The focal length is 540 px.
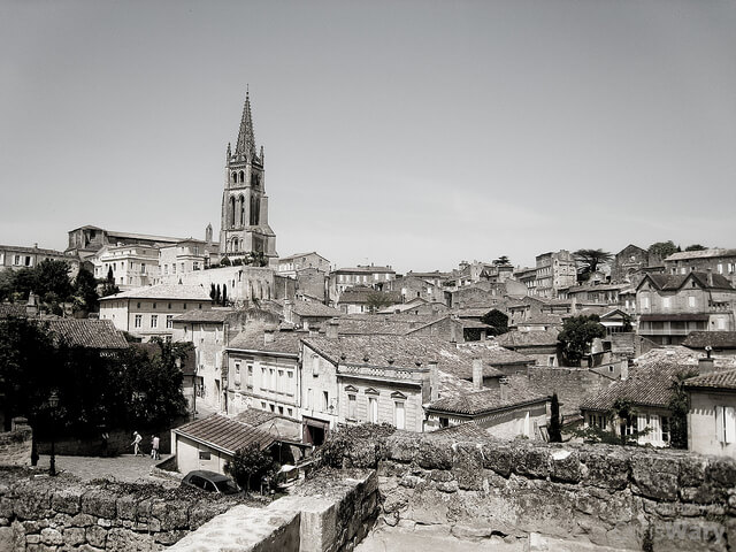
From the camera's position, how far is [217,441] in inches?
835

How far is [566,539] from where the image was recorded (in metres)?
4.80

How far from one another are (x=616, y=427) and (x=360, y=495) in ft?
79.3

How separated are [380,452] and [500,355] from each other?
2909cm

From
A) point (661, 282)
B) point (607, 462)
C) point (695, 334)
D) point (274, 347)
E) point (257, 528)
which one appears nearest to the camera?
point (257, 528)

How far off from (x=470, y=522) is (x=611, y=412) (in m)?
23.6

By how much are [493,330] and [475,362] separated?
3469 centimetres

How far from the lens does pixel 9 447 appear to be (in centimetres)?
1372

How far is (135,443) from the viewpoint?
86.0ft

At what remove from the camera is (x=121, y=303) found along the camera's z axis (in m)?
64.7

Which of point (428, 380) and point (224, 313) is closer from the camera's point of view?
point (428, 380)

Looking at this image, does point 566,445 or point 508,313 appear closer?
point 566,445

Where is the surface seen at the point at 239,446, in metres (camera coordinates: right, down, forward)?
(-4.90, 6.53, 20.64)

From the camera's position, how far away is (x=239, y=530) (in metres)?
3.94

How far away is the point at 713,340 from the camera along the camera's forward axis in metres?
37.8

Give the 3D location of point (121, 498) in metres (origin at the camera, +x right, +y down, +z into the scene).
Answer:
(-2.37, 2.14, 5.20)

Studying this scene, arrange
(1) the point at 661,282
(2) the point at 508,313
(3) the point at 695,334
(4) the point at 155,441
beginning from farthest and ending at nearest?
1. (2) the point at 508,313
2. (1) the point at 661,282
3. (3) the point at 695,334
4. (4) the point at 155,441

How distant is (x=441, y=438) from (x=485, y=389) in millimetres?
20934

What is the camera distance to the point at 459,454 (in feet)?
17.5

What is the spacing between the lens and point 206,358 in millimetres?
42781

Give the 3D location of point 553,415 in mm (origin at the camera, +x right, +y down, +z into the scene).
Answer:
(8644, 6503, 25141)

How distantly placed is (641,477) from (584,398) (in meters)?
27.6

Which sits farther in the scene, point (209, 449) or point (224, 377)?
point (224, 377)
